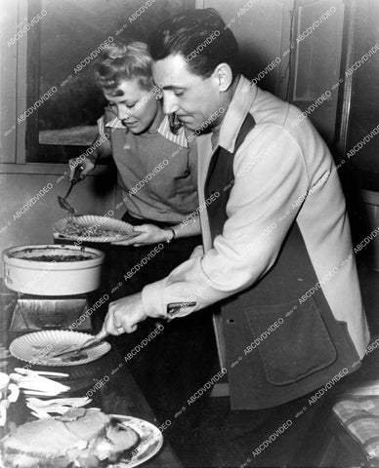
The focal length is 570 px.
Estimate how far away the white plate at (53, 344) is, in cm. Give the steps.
Edge pixels: (8, 348), (111, 348)
True size ≈ 31.1 cm
Size in pixels = 111 − 8 = 103 px
Depth = focal length × true size ÷ size in pixels = 570 × 31.1 ÷ 103 = 172.1 cm
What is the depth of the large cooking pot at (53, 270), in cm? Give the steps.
Edge pixels: (3, 270), (101, 270)
True size ≈ 34.9 cm
Size in pixels = 101 − 3 = 98 px
Depth = focal length × true size ÷ size in pixels = 570 × 34.9 ÷ 98 = 203.0 cm
